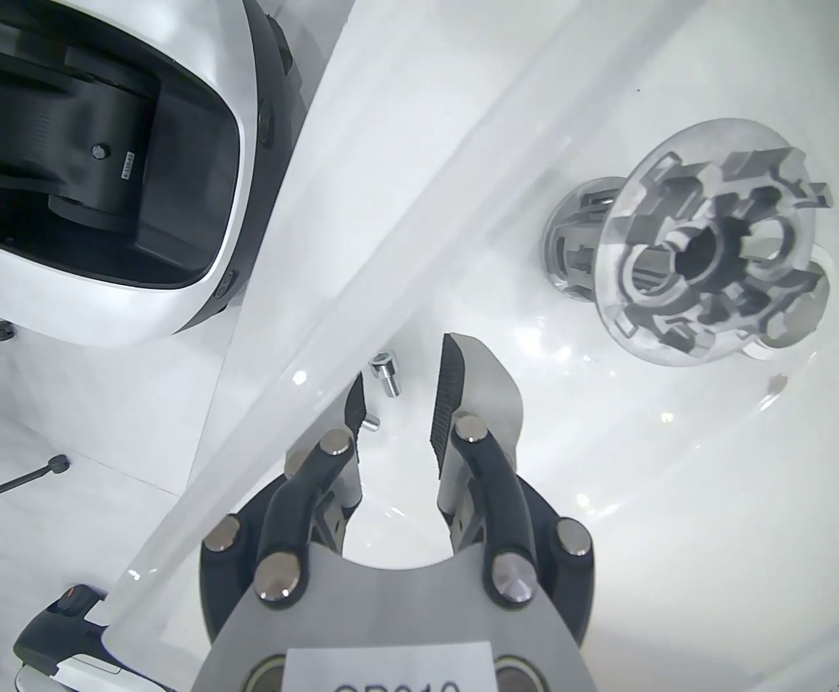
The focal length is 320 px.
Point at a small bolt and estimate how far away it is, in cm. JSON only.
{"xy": [386, 371], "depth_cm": 14.2}
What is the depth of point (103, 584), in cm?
104.0
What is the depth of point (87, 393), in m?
0.745
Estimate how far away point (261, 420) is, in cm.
15.7
